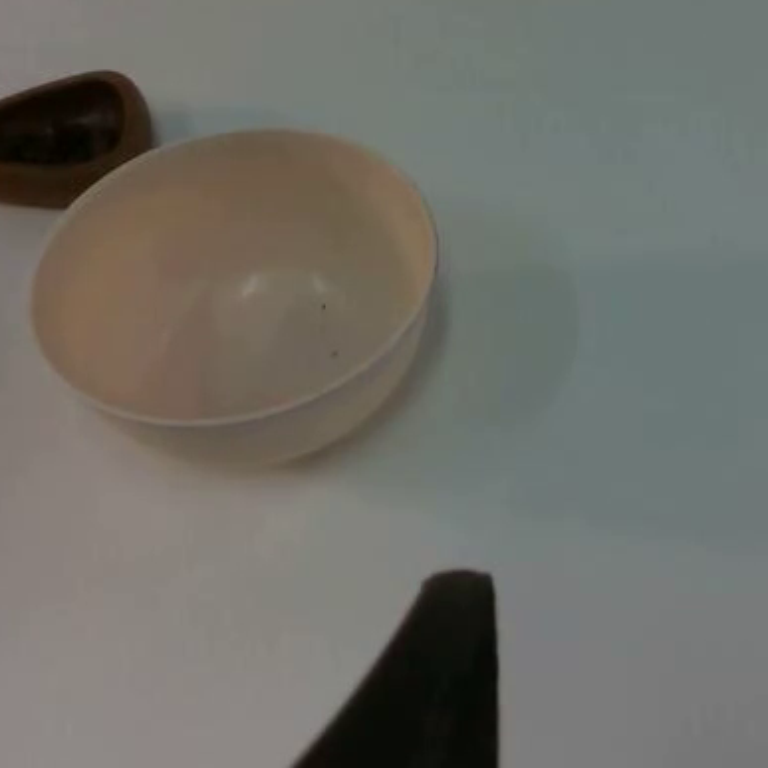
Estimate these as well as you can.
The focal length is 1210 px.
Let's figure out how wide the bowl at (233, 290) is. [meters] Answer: 0.140 m
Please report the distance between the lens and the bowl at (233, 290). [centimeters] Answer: 51.0 cm
